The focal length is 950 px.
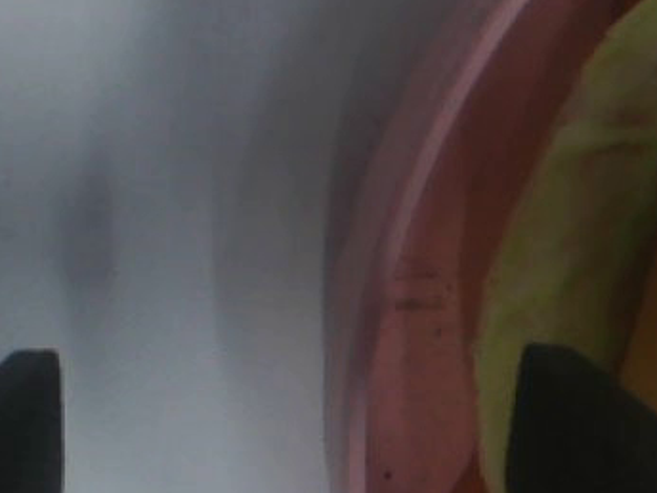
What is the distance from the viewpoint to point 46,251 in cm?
15.1

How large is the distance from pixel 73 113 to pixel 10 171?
0.013 meters

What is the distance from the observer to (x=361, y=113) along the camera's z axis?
0.533 feet

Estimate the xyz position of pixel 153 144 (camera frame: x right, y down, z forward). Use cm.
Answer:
(-2.8, -1.6, 15.1)

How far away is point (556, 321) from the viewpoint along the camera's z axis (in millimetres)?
153

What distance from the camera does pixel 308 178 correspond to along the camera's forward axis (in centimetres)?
16.3

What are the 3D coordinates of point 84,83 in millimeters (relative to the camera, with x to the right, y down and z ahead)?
(-37, -25, 144)

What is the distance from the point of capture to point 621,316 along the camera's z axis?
148 mm

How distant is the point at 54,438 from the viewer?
114mm

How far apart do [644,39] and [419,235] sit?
0.047 m

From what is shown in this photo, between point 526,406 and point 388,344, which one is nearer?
point 526,406

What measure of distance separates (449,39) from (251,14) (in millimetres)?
33

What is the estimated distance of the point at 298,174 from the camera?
162mm

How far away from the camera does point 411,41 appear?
0.162m

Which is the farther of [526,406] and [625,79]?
[625,79]

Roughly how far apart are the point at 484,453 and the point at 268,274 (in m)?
0.046

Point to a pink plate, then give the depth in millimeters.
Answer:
(413, 302), 167 millimeters
